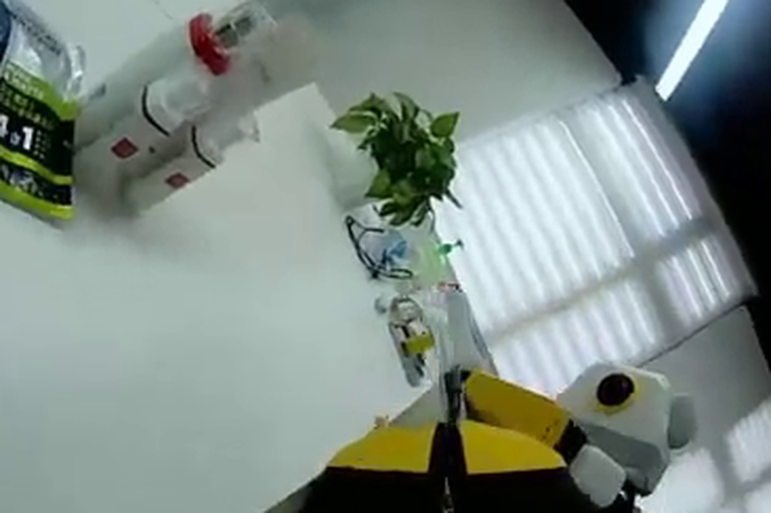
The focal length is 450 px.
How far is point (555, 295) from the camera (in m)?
2.51
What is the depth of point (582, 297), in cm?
250.4
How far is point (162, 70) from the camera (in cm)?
22.2
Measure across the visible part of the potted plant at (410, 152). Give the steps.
Physical size ≈ 31.7 cm
Edges: (385, 100), (434, 200)
Apparent size = √((434 - 385)² + (200 - 100)²) = 111 px
